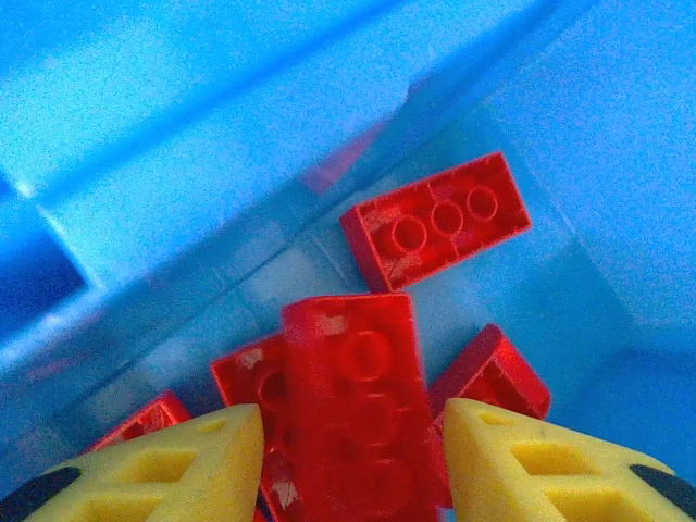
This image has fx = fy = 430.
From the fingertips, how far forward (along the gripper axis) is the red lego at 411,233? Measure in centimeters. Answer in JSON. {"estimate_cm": 7.2}
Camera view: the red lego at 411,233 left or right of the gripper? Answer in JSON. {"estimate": "right"}
